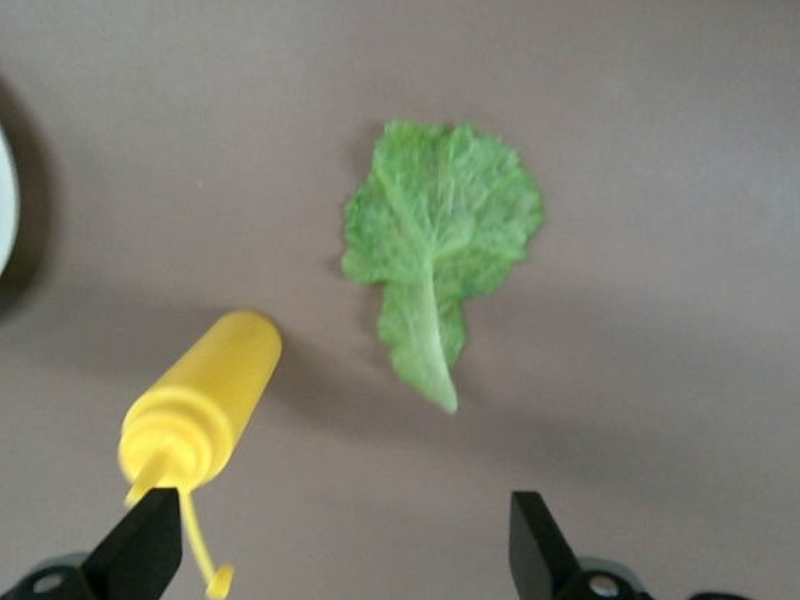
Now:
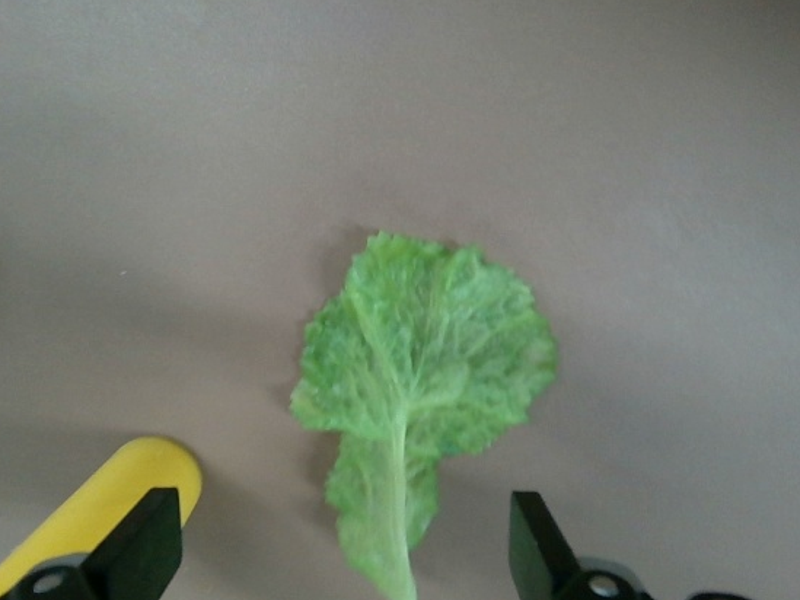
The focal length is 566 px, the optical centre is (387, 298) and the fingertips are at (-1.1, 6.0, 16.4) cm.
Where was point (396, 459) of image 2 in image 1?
[428, 296]
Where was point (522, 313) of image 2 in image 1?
[512, 173]
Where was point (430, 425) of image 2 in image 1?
[452, 273]
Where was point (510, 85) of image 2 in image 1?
out of view
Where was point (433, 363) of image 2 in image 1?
[447, 219]
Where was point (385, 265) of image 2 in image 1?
[400, 147]
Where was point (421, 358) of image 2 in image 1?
[437, 217]
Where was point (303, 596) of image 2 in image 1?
[371, 423]
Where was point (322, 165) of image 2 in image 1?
[341, 76]
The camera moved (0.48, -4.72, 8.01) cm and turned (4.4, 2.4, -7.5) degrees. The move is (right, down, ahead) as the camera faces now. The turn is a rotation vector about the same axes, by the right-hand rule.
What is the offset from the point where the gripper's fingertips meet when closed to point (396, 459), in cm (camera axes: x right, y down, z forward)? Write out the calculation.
Match in image 1: (428, 296)
Lens distortion: small
Without the rotation = (428, 296) rotated by (-4.4, -2.4, 7.5) degrees = (401, 343)
Disparity in y = 343 − 459 = -116 px
Pixels from centre = 343 − 298 = 45 px
Depth = (focal length × move down − pixels from centre × move ahead) ÷ disparity = (566 × (-4.72) − 45 × 8.01) ÷ (-116) = (-2671.52 − 360.45) ÷ (-116) = -3031.97 ÷ (-116) = 26.1 cm
Right of the camera = (x − centre x) × depth ÷ focal length = (396 − 387) × 26.1 ÷ 566 = 0.4 cm
Down from the camera = (y − centre y) × depth ÷ focal length = (459 − 298) × 26.1 ÷ 566 = 7.4 cm
From the fingertips = (right, down, depth) − fingertips = (0.4, 7.4, 26.1) − (-1.1, 6.0, 16.4) = (1.5, 1.4, 9.7) cm
Between the fingers? no
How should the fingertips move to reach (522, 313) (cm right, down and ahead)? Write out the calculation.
Match in image 1: (512, 173)
Lens distortion: small
Without the rotation = (512, 173) rotated by (-4.4, -2.4, 7.5) degrees = (498, 234)
Disparity in y = 234 − 313 = -79 px
Pixels from centre = 234 − 298 = -64 px
Depth = (focal length × move down − pixels from centre × move ahead) ÷ disparity = (566 × (-4.72) − (-64) × 8.01) ÷ (-79) = (-2671.52 − (-512.64)) ÷ (-79) = -2158.88 ÷ (-79) = 27.3 cm
Right of the camera = (x − centre x) × depth ÷ focal length = (522 − 387) × 27.3 ÷ 566 = 6.5 cm
Down from the camera = (y − centre y) × depth ÷ focal length = (313 − 298) × 27.3 ÷ 566 = 0.7 cm
From the fingertips = (right, down, depth) − fingertips = (6.5, 0.7, 27.3) − (-1.1, 6.0, 16.4) = (7.6, -5.3, 10.9) cm
Between the fingers? no
